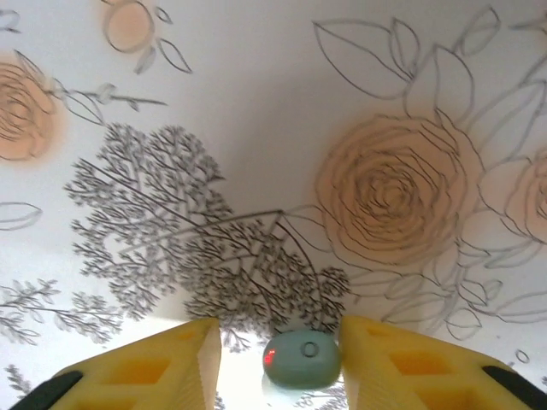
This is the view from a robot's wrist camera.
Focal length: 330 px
- sensor-to-point (317, 161) distance (centimetres): 8.4
- sensor-to-point (338, 213) distance (centimetres): 8.7
- sensor-to-point (243, 131) distance (centimetres): 8.5
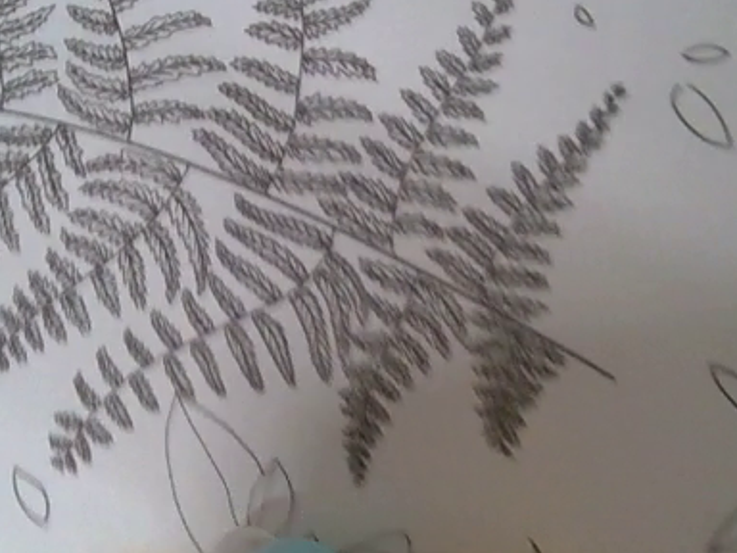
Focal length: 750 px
- sensor-to-point (490, 534) distance (centimetres): 9.4
- sensor-to-point (300, 64) distance (centimetres): 11.1
- sensor-to-point (640, 394) distance (centimetres): 9.4
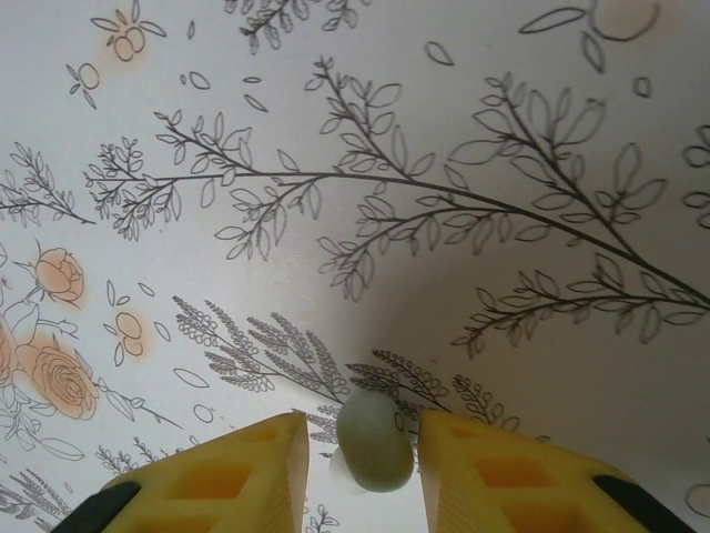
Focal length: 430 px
- sensor-to-point (31, 375) distance (centimetres): 14.4
- sensor-to-point (270, 474) distance (centimetres): 6.5
- sensor-to-point (495, 355) distance (centimetres): 8.7
